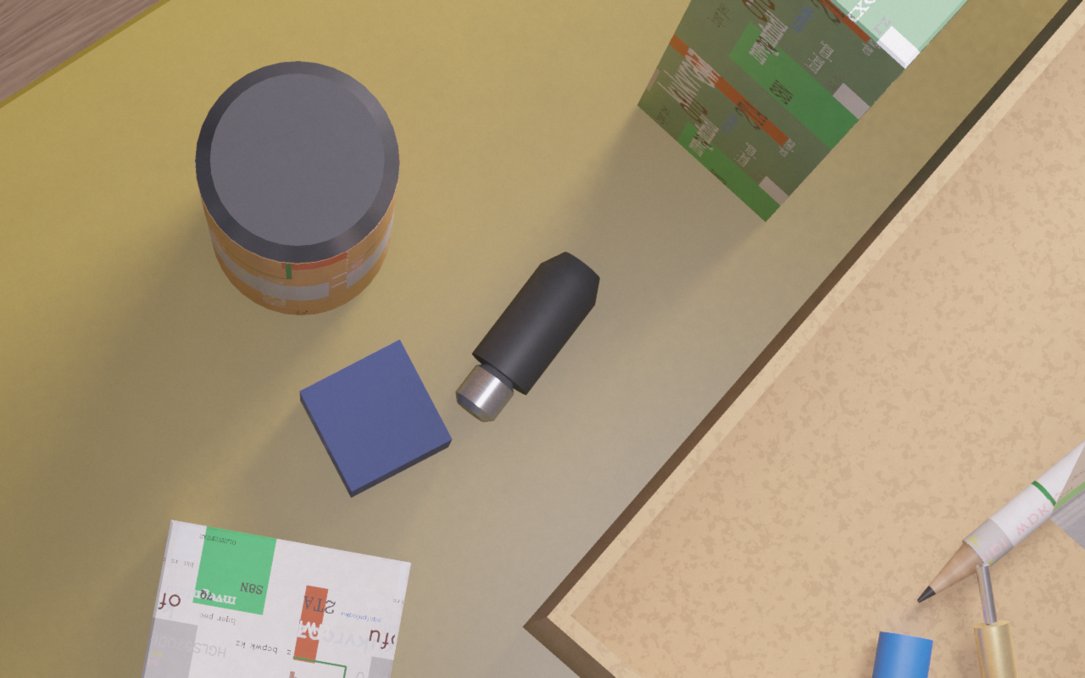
The estimated depth of the spot at pixel [967, 141] from the camera is 96 centimeters.
From the spot at pixel [366, 585] to the block near [375, 418] it is 5 centimeters.
Looking at the spot at pixel [57, 14] and the can near [298, 186], the one further back is the spot at pixel [57, 14].
